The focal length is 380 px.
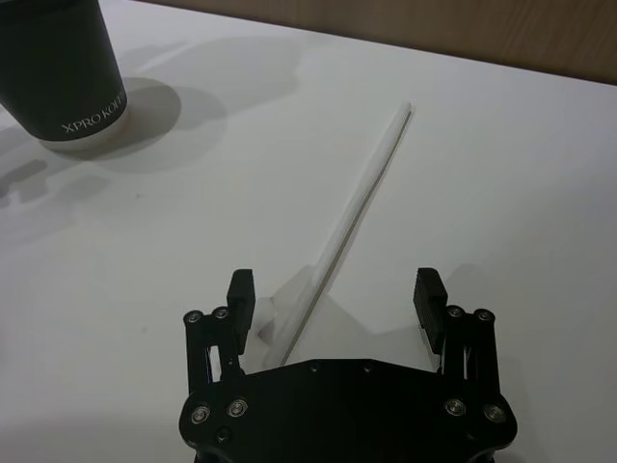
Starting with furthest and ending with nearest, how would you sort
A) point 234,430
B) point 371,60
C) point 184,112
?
point 371,60 → point 184,112 → point 234,430

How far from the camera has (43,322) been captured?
0.603 feet

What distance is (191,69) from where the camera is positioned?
0.309 meters

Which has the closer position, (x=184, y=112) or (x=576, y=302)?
(x=576, y=302)

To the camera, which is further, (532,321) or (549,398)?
(532,321)

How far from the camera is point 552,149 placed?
10.36 inches

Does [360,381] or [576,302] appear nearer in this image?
[360,381]

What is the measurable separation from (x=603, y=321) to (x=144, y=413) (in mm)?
227

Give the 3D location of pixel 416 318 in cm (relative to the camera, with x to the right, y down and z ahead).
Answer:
(5.4, 4.4, 19.1)

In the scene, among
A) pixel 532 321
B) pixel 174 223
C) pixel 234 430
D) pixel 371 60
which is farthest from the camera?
pixel 371 60

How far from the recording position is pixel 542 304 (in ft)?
0.649

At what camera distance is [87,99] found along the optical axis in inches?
8.98

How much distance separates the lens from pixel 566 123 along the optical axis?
0.278 metres

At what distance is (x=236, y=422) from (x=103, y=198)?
0.181 m

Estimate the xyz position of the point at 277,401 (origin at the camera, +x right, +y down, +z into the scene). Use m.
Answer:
(-0.010, 0.049, 0.109)

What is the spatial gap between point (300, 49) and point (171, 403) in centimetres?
29.0

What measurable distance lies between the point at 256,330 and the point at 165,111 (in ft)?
0.607

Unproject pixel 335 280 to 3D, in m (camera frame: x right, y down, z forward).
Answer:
(0.014, 0.026, 0.204)

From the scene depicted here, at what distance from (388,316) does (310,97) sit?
0.181 meters

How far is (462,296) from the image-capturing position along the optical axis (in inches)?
7.83

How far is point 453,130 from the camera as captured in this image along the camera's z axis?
0.909 feet

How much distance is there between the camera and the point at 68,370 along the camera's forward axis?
171 millimetres

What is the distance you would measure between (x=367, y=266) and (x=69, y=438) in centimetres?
15.7
